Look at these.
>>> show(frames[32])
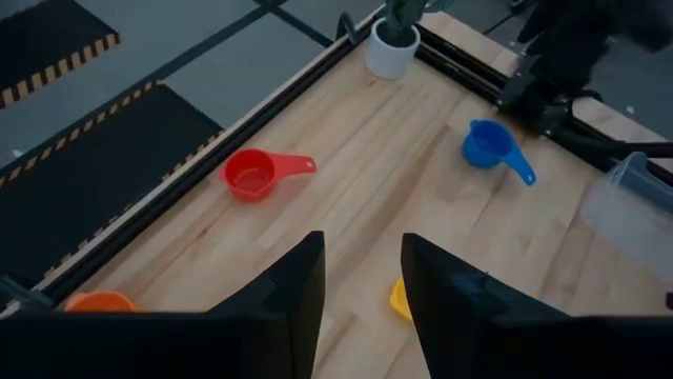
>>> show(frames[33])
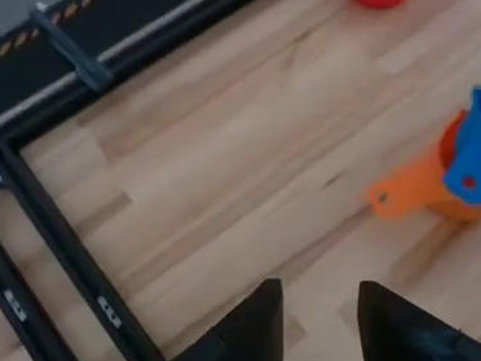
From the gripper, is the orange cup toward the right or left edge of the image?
Right

